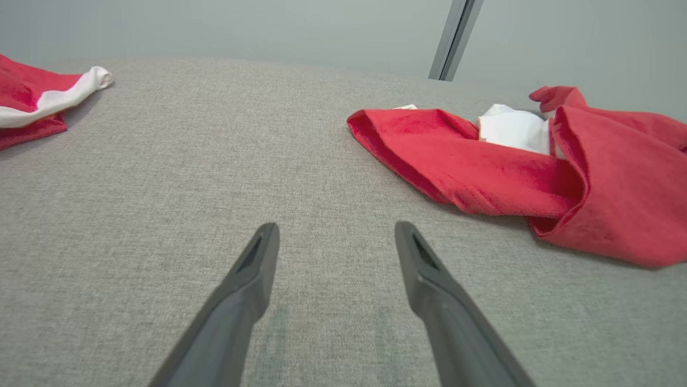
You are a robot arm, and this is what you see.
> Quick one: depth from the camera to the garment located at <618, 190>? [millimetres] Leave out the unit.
170
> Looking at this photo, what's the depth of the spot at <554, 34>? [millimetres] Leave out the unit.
654
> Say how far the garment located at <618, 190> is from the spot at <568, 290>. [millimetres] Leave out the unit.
70
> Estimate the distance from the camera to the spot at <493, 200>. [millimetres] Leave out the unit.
178
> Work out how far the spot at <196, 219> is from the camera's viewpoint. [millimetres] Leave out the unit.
162
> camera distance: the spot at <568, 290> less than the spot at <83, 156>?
yes
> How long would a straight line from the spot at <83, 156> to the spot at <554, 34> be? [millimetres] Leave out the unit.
867
